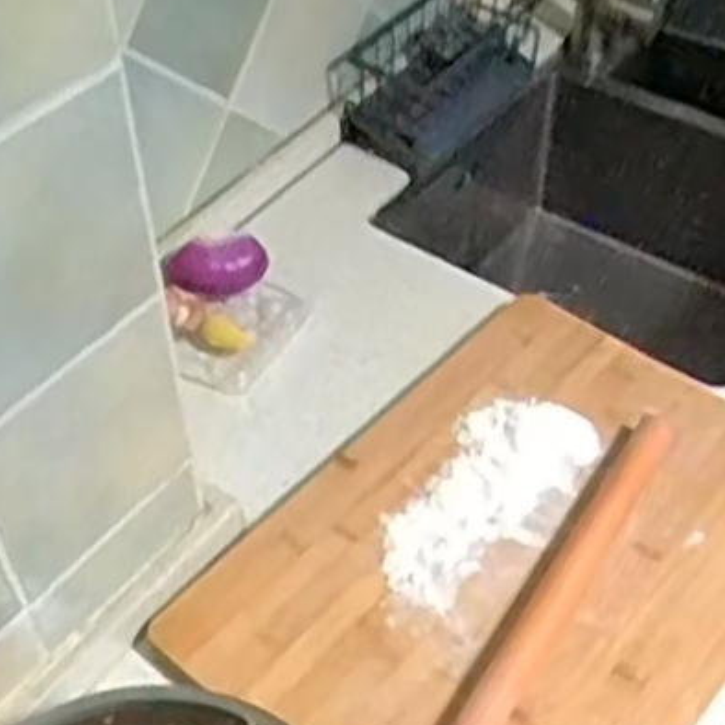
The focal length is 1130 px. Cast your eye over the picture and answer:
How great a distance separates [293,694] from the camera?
0.730 m

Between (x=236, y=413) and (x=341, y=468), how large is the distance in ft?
0.367

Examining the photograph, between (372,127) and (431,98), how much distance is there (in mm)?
79

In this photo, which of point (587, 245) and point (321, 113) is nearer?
point (321, 113)

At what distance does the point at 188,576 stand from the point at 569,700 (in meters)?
0.271

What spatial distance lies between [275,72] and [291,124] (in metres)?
0.060

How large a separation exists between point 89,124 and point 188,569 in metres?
0.356

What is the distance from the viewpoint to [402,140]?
119.6 cm

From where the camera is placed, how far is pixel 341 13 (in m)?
1.100

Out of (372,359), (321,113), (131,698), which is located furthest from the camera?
(321,113)

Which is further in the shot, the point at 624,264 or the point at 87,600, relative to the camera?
the point at 624,264

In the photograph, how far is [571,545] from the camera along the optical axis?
80.8cm

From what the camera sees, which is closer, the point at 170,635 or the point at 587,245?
the point at 170,635

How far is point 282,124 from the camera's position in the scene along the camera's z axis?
111.2cm

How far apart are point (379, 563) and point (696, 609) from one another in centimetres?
22.1

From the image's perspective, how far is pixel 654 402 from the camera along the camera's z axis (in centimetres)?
90.2

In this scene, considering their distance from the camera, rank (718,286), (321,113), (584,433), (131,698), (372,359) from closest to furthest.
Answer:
(131,698) < (584,433) < (372,359) < (321,113) < (718,286)

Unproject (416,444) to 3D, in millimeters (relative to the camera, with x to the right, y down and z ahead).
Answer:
(42, 63, 870)

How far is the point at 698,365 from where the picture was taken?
4.365 feet

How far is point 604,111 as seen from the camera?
1.299 meters

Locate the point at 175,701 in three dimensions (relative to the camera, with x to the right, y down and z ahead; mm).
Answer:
(-110, 200, 657)

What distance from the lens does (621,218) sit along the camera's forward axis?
1403 mm

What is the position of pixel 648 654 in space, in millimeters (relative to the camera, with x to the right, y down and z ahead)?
(190, 194, 741)
